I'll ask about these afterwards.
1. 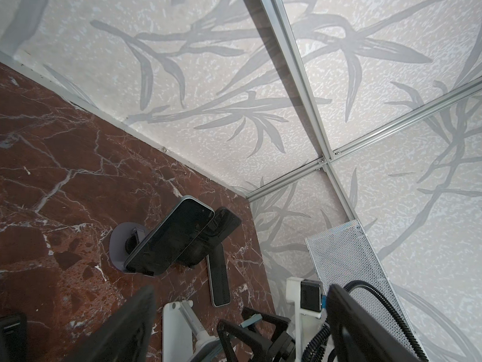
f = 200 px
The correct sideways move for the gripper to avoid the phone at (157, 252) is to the right.
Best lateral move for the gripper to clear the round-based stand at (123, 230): right.
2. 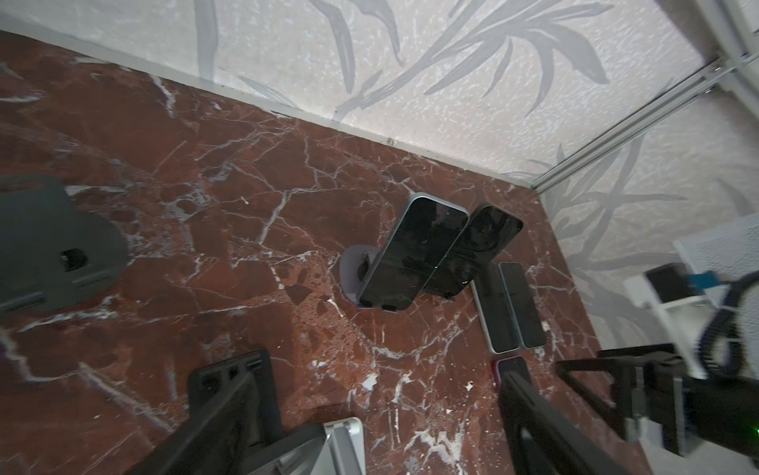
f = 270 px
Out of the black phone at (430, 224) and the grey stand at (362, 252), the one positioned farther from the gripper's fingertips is the grey stand.
